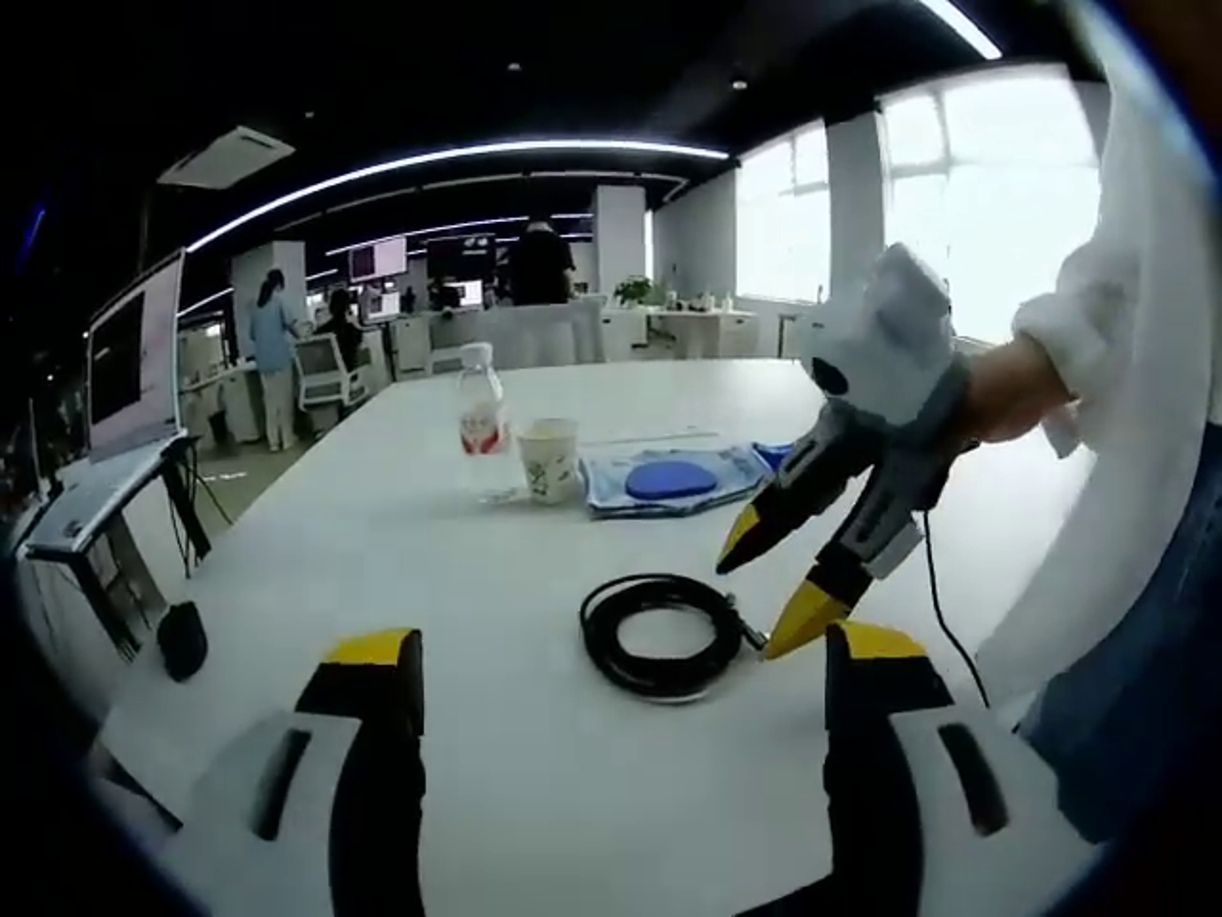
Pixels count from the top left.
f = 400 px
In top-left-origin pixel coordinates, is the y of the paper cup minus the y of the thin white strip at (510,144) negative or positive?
Positive
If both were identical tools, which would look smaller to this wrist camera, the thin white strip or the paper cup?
The thin white strip
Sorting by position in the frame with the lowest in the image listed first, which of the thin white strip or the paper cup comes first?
The paper cup
